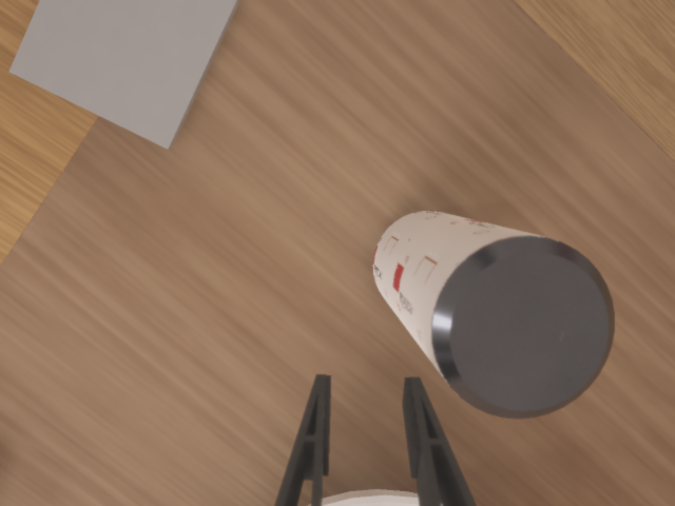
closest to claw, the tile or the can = the can
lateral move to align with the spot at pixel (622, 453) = 14.3 centimeters to the right
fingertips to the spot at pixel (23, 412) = 20.6 centimeters
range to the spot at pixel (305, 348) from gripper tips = 12.9 centimeters
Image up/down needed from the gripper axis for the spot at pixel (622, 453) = down
